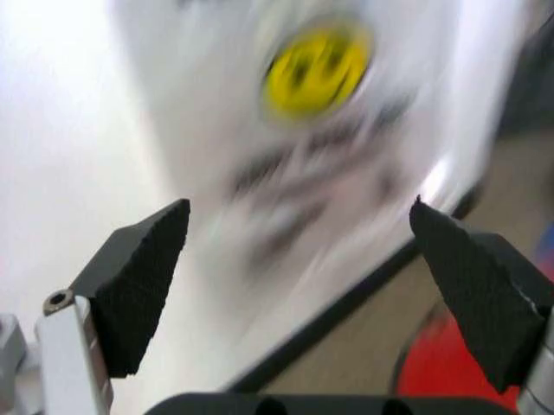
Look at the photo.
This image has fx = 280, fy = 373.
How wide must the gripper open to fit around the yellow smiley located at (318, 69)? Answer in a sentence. Side to side, the width of the yellow smiley located at (318, 69) is about 8.3 cm.
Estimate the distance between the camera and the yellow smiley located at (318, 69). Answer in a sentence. The yellow smiley located at (318, 69) sits 26.5 cm from the camera.
